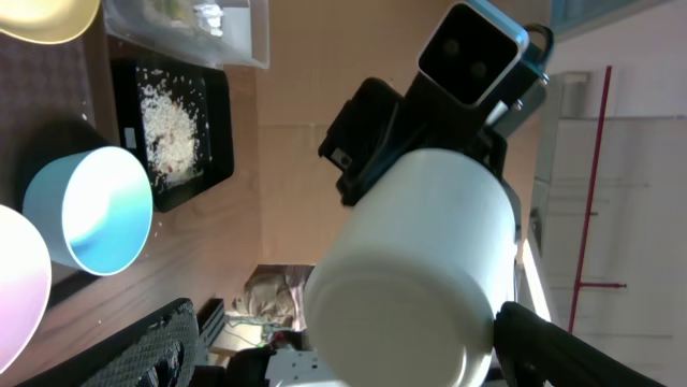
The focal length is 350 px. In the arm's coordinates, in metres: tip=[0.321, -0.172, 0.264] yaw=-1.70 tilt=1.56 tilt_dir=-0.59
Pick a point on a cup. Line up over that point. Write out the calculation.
Cup: at (89, 195)
Where the gripper would land: (343, 317)
Error right in the image ~ 0.177 m (as if seen from straight overhead; perspective puts the point's pixel left of the landing spot)
Error up in the image ~ 0.178 m
Image right, in the arm's axes = (cos(yaw), sin(yaw)) = (cos(-1.70), sin(-1.70)) = (-0.129, -0.992)
Image up, in the arm's axes = (-sin(yaw), cos(yaw)) = (0.992, -0.129)
Move = error right * image right + error up * image up = 0.177 * (-0.129, -0.992) + 0.178 * (0.992, -0.129) = (0.154, -0.199) m
New position = tip + move = (0.321, -0.172) + (0.154, -0.199) = (0.475, -0.371) m
Distance to move = sqrt(0.154**2 + (-0.199)**2) = 0.252 m
Already lined up (within 0.02 m)? 0.252 >= 0.02, so no
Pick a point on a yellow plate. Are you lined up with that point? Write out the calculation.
Yellow plate: at (46, 22)
Where the gripper would land: (343, 317)
Error right in the image ~ 0.045 m (as if seen from straight overhead; perspective puts the point's pixel left of the landing spot)
Error up in the image ~ 0.264 m
Image right, in the arm's axes = (cos(yaw), sin(yaw)) = (cos(-1.70), sin(-1.70)) = (-0.129, -0.992)
Image up, in the arm's axes = (-sin(yaw), cos(yaw)) = (0.992, -0.129)
Move = error right * image right + error up * image up = 0.045 * (-0.129, -0.992) + 0.264 * (0.992, -0.129) = (0.256, -0.079) m
New position = tip + move = (0.321, -0.172) + (0.256, -0.079) = (0.577, -0.251) m
Distance to move = sqrt(0.256**2 + (-0.079)**2) = 0.268 m
Lined up (within 0.02 m)? 0.268 >= 0.02, so no
